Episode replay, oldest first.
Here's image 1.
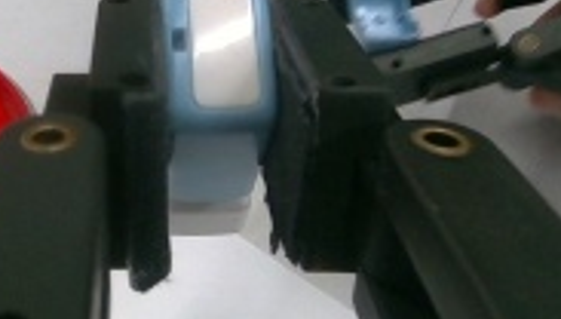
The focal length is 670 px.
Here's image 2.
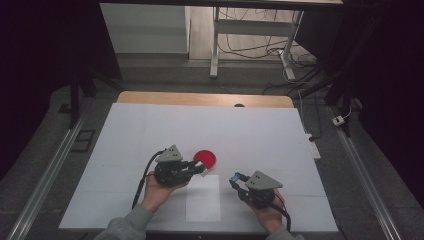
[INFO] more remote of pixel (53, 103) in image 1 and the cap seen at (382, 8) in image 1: The cap seen at (382, 8) in image 1.
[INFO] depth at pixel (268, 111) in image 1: 10 centimeters.
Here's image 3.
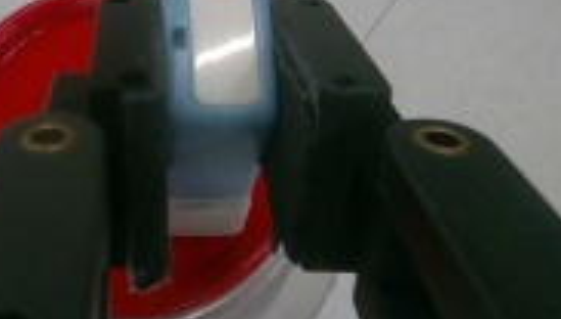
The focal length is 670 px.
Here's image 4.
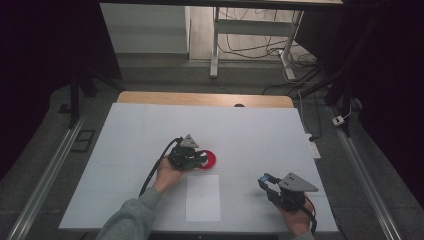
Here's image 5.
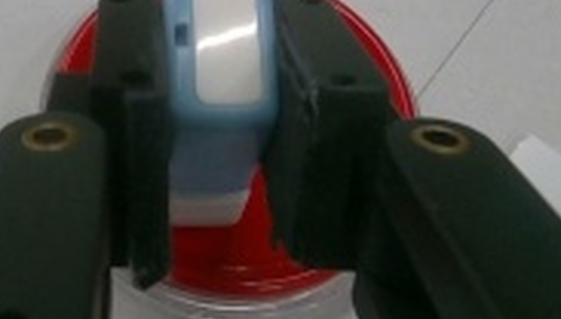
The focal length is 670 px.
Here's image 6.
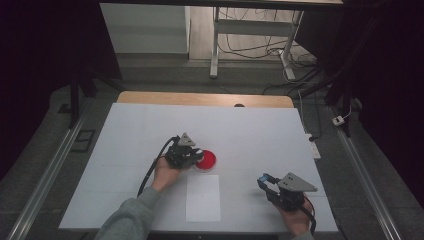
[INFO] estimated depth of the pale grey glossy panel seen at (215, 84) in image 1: 10 centimeters.
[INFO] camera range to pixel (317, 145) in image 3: 9 centimeters.
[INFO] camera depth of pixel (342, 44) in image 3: 9 centimeters.
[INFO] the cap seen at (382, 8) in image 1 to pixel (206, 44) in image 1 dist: 12 centimeters.
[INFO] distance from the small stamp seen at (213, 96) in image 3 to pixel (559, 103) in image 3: 12 centimeters.
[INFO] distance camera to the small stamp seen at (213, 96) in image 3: 9 centimeters.
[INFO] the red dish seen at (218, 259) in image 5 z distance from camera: 12 centimeters.
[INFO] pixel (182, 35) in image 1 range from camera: 10 centimeters.
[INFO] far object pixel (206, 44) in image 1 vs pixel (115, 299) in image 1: Pixel (115, 299) in image 1.
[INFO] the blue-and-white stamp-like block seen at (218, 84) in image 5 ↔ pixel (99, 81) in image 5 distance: 2 centimeters.
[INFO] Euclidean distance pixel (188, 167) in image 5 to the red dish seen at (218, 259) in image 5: 3 centimeters.
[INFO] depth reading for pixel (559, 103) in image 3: 18 centimeters.
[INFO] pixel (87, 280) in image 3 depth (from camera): 6 centimeters.
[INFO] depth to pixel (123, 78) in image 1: 8 centimeters.
